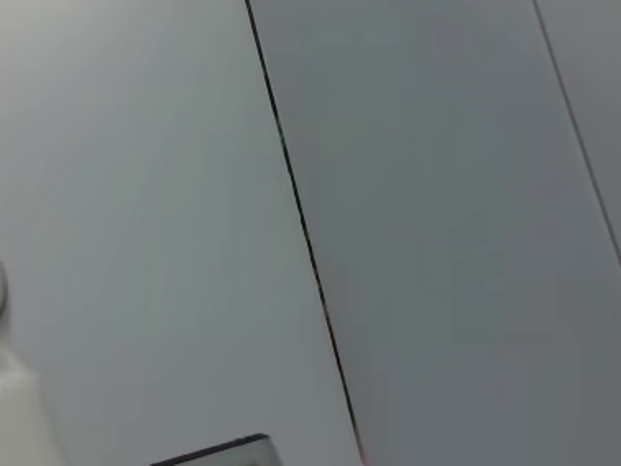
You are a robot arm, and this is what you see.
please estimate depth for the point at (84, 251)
Roughly 90.7 cm from the viewpoint.
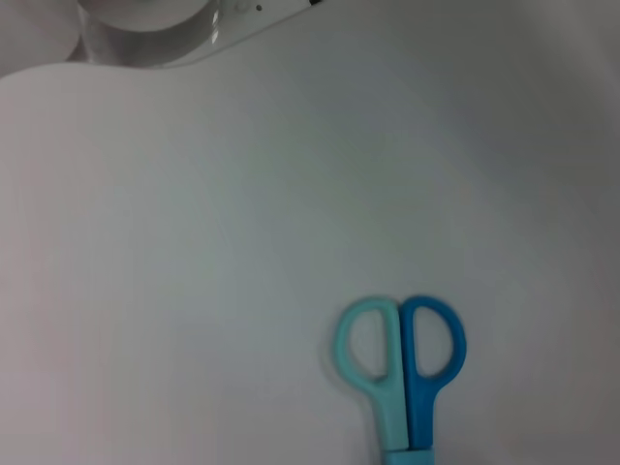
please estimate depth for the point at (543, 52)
Roughly 26.1 cm from the viewpoint.
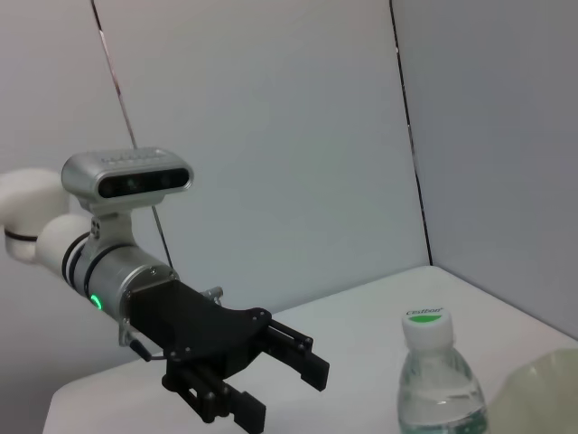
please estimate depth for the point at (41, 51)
Roughly 68.6 cm from the viewpoint.
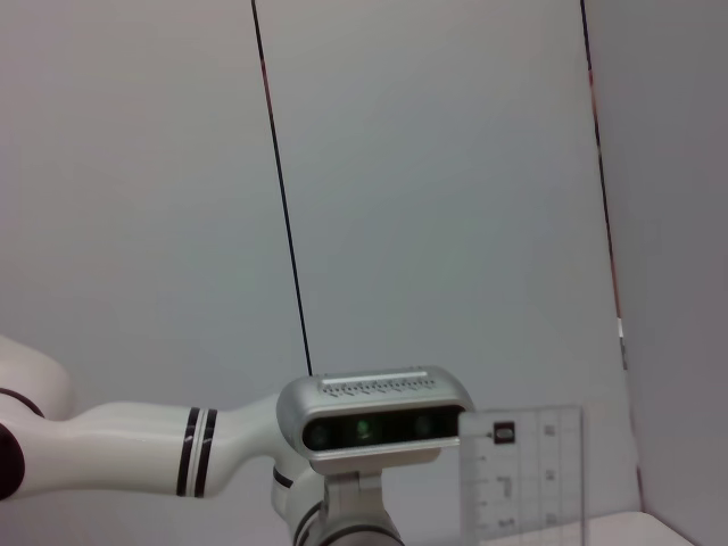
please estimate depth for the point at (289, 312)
Roughly 83.2 cm from the viewpoint.
